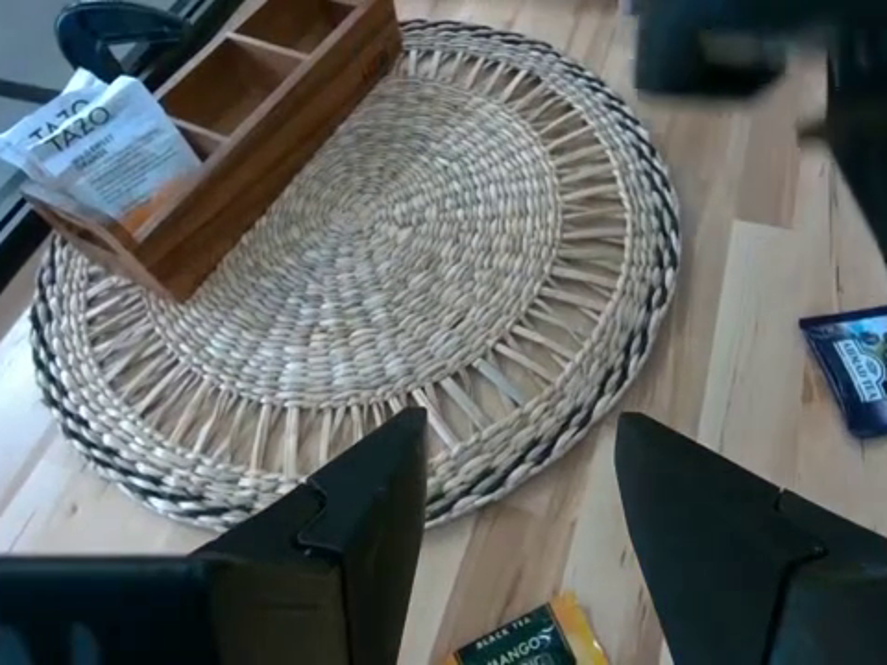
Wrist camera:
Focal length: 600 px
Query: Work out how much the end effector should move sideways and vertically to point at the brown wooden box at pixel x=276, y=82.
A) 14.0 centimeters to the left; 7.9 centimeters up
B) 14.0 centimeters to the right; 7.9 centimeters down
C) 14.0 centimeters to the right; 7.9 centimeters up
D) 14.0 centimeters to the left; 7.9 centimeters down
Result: A)
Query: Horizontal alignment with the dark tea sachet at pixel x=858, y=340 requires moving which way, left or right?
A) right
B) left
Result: A)
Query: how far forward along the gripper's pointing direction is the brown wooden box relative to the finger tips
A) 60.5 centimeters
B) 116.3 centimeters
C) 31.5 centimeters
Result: C)
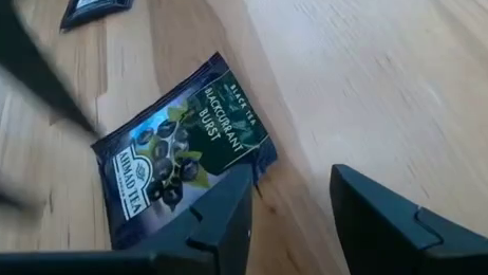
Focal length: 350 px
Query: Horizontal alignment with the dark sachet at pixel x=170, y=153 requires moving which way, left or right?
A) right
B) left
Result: B)
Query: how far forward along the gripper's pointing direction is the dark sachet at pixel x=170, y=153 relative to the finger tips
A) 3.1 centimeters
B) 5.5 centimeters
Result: A)
